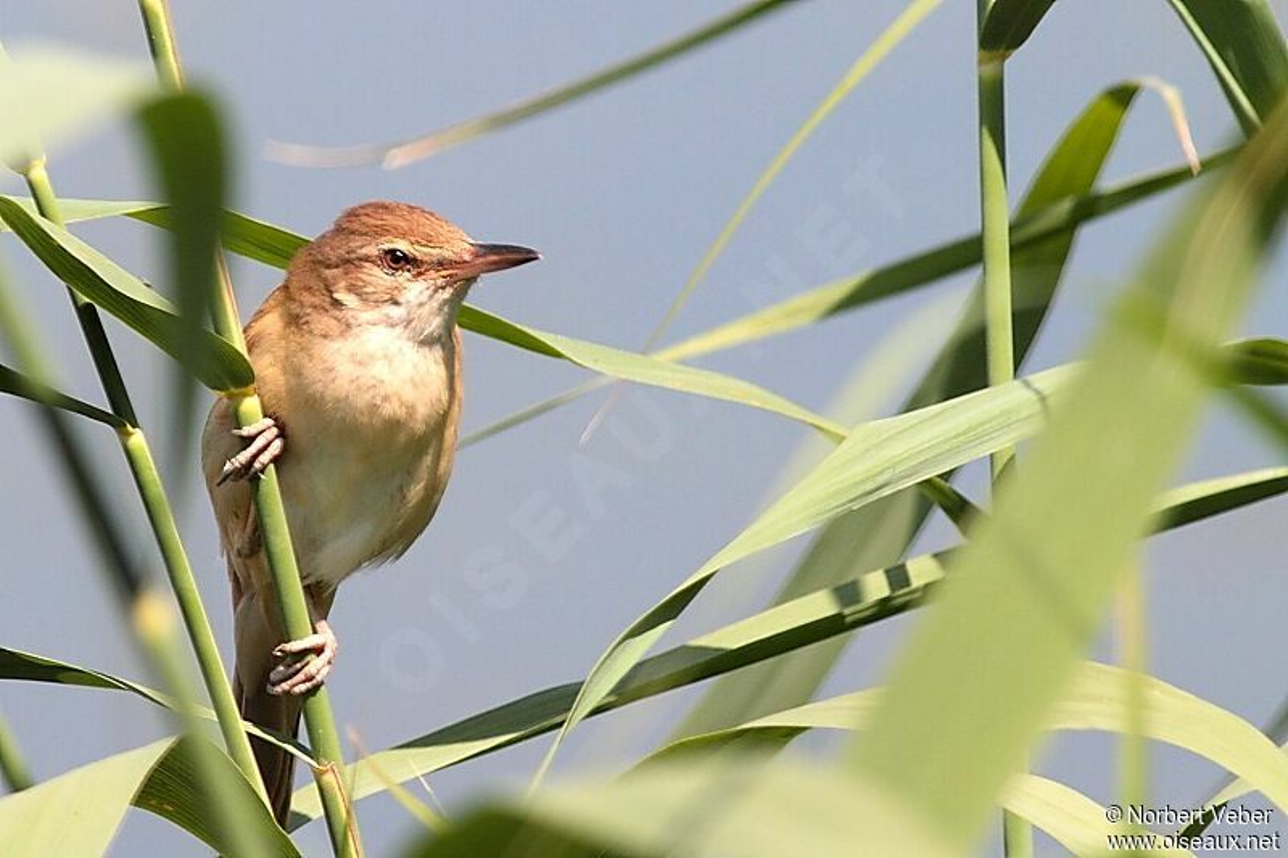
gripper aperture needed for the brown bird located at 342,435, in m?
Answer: 0.059 metres
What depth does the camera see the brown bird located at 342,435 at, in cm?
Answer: 58.3 centimetres
